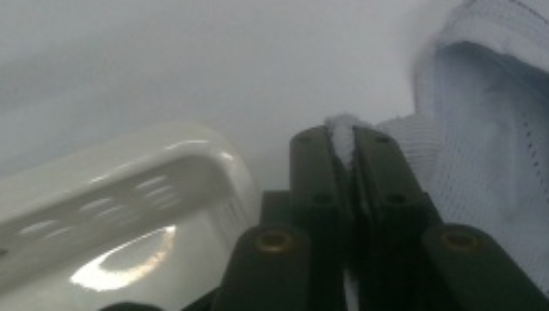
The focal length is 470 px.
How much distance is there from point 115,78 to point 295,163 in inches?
5.08

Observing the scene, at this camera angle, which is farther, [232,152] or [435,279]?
[232,152]

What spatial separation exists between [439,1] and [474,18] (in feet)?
0.095

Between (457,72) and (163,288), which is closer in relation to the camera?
(163,288)

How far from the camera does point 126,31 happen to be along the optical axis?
205 millimetres

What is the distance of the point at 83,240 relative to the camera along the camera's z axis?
16.4cm

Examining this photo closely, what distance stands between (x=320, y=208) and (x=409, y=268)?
18 millimetres

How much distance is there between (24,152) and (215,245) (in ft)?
0.278

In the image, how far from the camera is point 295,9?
0.721ft

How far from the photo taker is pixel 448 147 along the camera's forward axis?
0.709 feet

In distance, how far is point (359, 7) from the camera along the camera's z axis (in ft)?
0.739

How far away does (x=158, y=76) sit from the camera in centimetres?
20.4

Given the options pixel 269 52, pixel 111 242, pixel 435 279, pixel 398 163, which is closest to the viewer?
pixel 435 279

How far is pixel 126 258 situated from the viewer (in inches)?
7.48

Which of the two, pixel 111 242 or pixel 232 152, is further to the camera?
pixel 111 242

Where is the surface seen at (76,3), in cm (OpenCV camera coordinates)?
(-8.5, -6.6, 20.3)

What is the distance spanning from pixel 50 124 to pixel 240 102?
3.08 inches

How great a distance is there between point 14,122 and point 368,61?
15.6 centimetres

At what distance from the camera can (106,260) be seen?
189 millimetres

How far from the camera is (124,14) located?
20.6 cm

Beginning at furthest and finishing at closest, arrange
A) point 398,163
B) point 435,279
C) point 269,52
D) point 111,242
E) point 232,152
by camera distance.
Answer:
1. point 269,52
2. point 111,242
3. point 232,152
4. point 398,163
5. point 435,279

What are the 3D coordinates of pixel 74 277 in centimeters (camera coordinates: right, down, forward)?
(-7.7, 4.7, 18.6)

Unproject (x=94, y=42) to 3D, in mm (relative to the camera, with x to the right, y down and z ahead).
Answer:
(-77, -49, 201)
